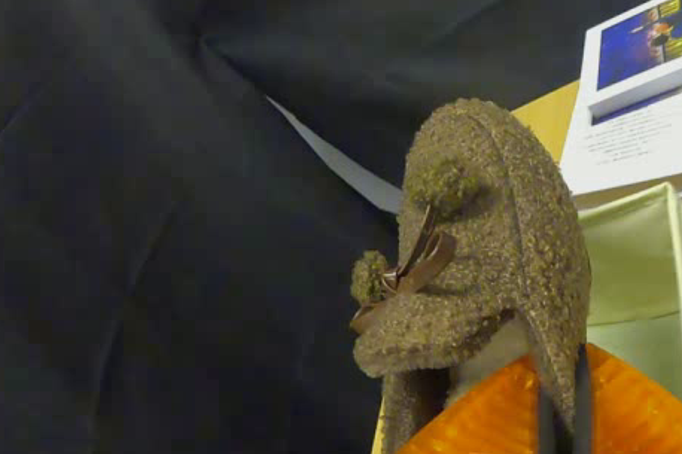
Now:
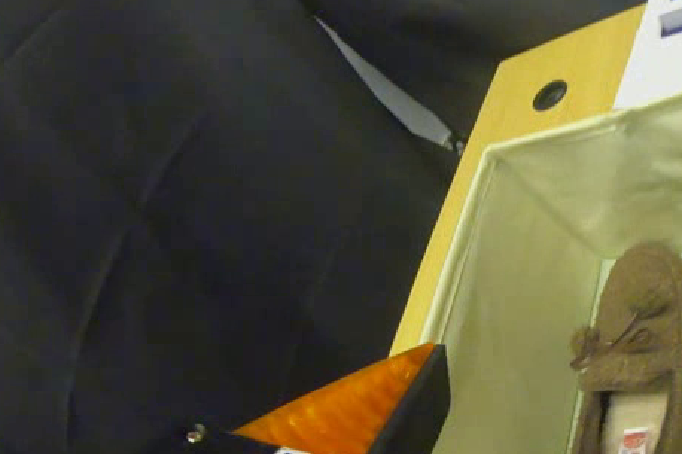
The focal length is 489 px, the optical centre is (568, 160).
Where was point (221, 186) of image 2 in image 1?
[202, 269]
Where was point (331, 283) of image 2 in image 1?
[315, 354]
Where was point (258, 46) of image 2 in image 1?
[222, 132]
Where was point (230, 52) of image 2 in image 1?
[196, 139]
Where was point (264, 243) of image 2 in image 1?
[248, 320]
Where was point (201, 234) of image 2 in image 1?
[189, 315]
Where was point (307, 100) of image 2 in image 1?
[273, 182]
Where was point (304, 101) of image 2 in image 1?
[271, 183]
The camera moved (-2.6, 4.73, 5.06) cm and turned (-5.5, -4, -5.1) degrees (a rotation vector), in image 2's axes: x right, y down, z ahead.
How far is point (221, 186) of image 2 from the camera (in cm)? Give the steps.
Match in image 1: (202, 269)
Lens distortion: too large to triangulate
Depth ≈ 67.6 cm
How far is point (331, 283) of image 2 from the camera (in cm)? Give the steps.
Match in image 1: (315, 354)
Lens distortion: too large to triangulate
Depth ≈ 79.1 cm
